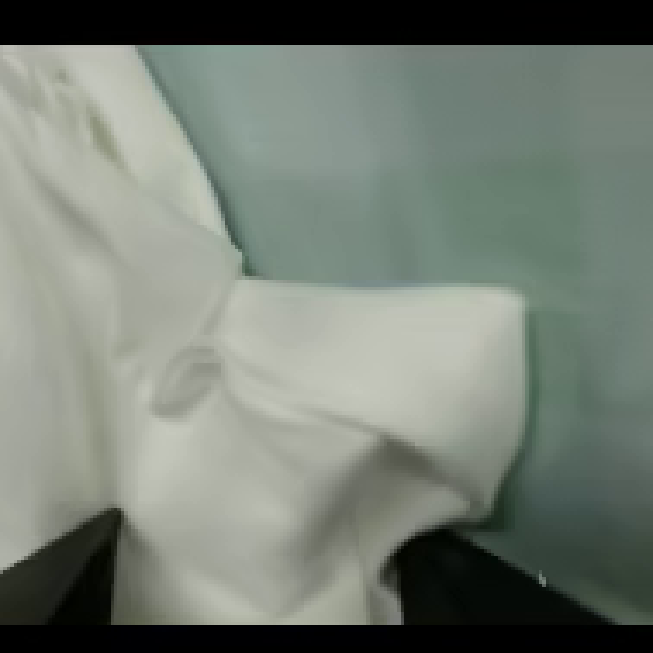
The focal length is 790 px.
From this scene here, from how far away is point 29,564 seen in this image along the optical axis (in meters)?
0.148

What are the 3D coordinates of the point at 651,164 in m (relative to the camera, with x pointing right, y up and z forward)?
(0.039, 0.019, 0.102)

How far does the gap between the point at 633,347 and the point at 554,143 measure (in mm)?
30

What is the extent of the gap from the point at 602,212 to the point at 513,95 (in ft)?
0.064

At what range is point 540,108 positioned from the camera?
0.356 feet

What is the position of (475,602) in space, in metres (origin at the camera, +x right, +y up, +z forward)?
(0.024, -0.045, 0.128)

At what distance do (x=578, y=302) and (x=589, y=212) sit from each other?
0.043 feet

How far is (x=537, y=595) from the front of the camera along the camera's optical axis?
0.128m

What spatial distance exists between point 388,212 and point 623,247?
0.038 meters

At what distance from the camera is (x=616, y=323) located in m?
0.113

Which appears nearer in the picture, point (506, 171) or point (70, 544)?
point (506, 171)

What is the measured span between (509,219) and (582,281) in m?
0.013

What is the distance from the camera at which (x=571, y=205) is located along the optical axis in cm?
11.1

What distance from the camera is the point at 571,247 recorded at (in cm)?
11.3

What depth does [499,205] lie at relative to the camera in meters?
0.118

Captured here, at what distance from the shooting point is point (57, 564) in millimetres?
149

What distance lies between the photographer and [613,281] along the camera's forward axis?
0.111 m

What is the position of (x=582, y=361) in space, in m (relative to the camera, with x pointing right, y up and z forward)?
(0.037, -0.005, 0.119)
